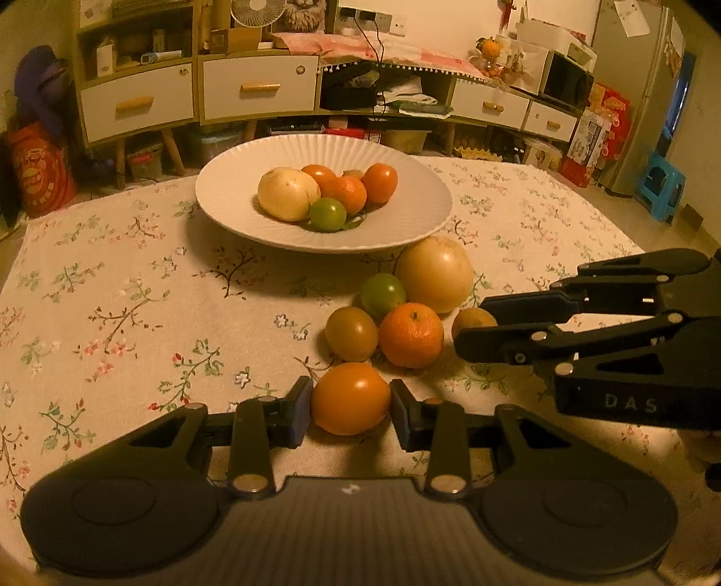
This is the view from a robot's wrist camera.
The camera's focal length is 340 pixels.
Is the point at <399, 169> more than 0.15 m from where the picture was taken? Yep
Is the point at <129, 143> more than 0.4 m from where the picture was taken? Yep
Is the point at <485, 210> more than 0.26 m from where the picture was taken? Yep
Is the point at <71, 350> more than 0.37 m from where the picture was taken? Nope
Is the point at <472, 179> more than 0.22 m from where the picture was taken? Yep
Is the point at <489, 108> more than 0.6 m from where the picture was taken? Yep
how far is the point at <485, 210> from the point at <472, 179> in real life Roughly 0.086 m
